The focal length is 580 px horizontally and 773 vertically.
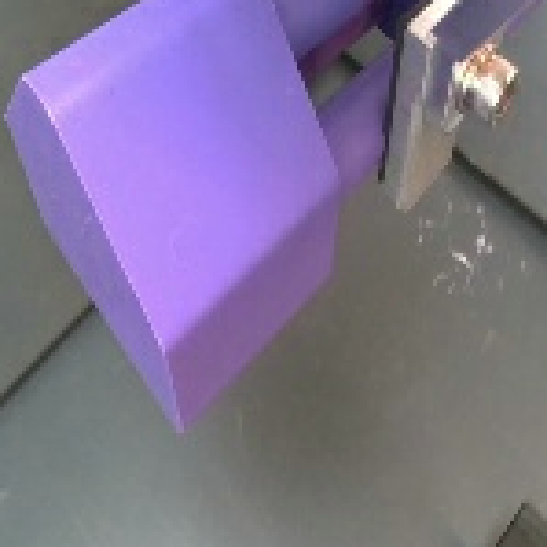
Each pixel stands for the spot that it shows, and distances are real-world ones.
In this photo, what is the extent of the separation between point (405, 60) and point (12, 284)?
235 mm

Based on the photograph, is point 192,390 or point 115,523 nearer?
point 192,390

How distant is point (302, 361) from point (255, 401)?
0.029 metres

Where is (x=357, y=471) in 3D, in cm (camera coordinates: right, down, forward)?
(4.1, 7.1, 28.0)

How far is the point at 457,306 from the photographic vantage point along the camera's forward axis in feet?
1.014

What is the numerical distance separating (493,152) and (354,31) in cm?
18.6

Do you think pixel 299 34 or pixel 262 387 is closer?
pixel 299 34

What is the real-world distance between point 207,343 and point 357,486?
0.606ft

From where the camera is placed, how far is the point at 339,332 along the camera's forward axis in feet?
1.004

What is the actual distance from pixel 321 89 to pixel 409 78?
26.1 cm

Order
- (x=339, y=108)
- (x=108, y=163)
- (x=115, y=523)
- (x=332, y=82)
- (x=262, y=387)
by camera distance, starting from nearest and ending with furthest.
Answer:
(x=108, y=163)
(x=339, y=108)
(x=115, y=523)
(x=262, y=387)
(x=332, y=82)

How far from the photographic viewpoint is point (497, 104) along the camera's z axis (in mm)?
108

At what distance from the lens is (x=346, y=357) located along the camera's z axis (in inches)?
11.84

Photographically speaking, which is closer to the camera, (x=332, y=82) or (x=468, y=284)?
(x=468, y=284)

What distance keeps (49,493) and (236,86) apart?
0.222 meters

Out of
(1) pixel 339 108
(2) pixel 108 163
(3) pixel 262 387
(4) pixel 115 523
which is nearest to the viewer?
(2) pixel 108 163

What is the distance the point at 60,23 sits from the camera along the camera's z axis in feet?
0.927

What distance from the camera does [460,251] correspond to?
12.65 inches

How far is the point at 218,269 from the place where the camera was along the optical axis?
0.108 metres

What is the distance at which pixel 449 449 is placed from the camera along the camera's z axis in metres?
0.282

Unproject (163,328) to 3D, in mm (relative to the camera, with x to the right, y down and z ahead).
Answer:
(-19, 7, 104)

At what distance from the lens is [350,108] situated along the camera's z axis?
5.48 inches

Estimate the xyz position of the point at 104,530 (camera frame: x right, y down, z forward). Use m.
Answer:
(-0.077, 0.088, 0.275)
